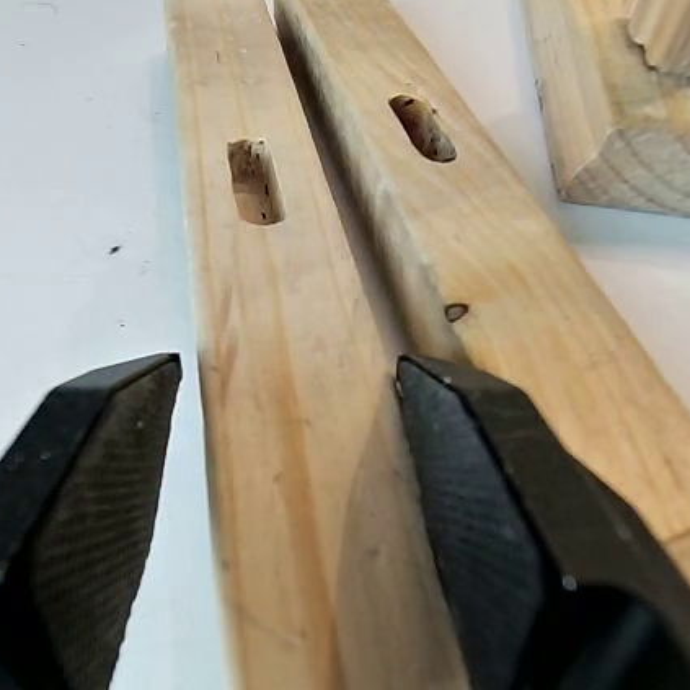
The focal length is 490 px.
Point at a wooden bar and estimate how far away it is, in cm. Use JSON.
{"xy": [335, 607], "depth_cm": 7.5}
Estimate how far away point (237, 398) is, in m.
0.092
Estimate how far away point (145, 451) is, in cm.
8.3
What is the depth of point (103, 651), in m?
0.069
